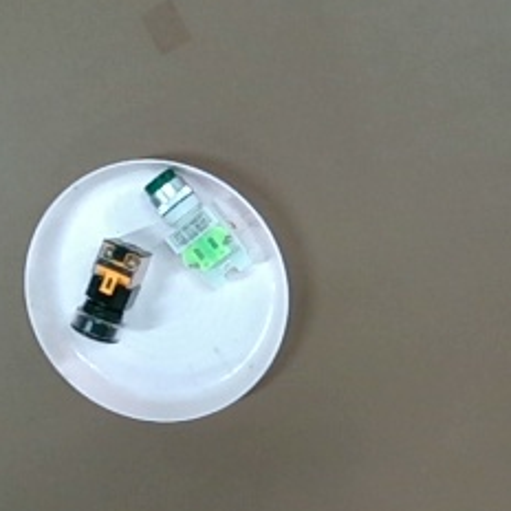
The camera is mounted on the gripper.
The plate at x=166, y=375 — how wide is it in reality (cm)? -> Approximately 18.6cm.
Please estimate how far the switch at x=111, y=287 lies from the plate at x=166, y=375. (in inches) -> Approximately 3.3in.
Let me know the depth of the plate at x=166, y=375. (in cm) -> Approximately 61.8cm.
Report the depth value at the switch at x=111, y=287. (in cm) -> Approximately 56.8cm.
